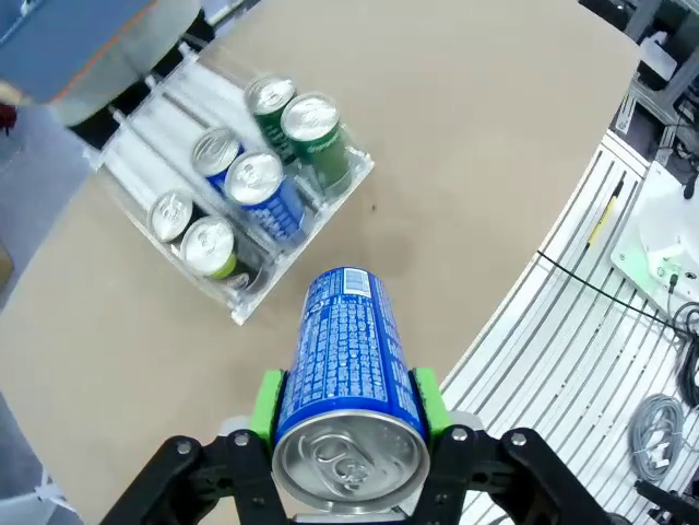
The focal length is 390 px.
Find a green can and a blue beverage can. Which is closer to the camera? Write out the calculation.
Green can: pixel (311, 115), depth: about 34.1 cm
Blue beverage can: pixel (351, 448), depth: about 10.4 cm
Compare the depths: 10.4 < 34.1
Closer to the camera: blue beverage can
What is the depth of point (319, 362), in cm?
12.7
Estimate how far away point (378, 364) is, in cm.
12.5
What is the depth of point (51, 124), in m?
1.732
